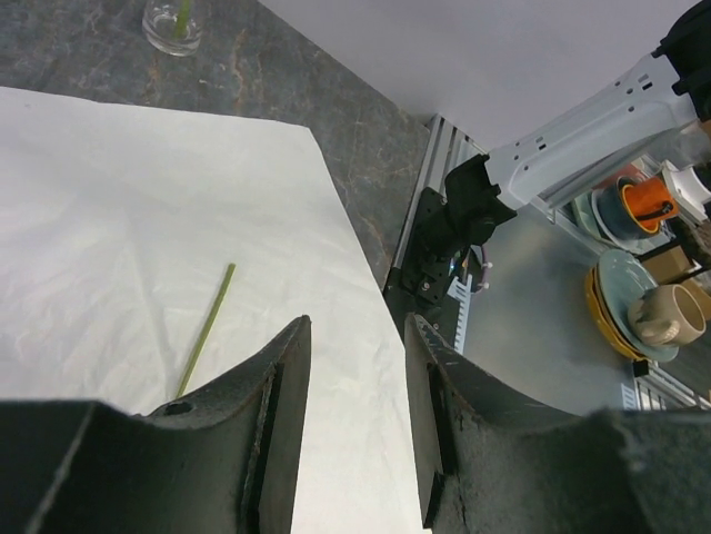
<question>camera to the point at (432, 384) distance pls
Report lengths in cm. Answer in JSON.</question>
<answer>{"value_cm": 8.8}</answer>
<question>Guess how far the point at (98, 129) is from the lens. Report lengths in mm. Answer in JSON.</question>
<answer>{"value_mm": 437}</answer>
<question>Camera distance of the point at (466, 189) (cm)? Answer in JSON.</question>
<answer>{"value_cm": 52.3}</answer>
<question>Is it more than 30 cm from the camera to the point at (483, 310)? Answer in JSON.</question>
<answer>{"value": true}</answer>
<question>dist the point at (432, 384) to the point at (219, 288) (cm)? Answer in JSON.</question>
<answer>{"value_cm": 38.1}</answer>
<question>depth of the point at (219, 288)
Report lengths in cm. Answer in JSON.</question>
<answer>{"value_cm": 43.5}</answer>
